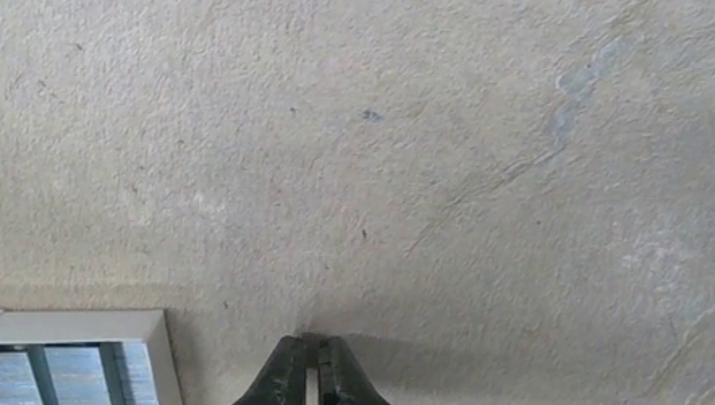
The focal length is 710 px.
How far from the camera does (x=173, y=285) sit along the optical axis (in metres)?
0.15

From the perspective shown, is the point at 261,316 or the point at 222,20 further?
the point at 261,316

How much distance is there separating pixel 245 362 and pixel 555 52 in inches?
3.47

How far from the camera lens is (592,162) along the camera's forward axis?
13.1 centimetres

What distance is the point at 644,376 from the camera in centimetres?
14.5

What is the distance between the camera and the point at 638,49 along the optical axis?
0.12 metres

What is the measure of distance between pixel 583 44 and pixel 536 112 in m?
0.01

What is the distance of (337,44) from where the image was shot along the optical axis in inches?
5.01

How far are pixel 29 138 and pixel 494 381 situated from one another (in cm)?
10.7

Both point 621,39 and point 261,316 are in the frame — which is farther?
point 261,316

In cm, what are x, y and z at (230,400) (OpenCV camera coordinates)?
(-2.9, 4.5, 15.6)

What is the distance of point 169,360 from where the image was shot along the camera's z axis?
0.15m

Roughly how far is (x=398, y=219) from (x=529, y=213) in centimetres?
2.5

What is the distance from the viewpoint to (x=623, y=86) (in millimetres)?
126

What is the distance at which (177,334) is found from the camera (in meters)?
0.15

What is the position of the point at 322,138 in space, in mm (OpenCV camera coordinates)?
(-7, -12, 133)

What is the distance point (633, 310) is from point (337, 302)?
2.32 inches

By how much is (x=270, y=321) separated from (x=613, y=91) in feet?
0.26

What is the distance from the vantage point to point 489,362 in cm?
14.7

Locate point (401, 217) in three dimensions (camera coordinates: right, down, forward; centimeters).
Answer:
(0.8, 0.3, 13.7)
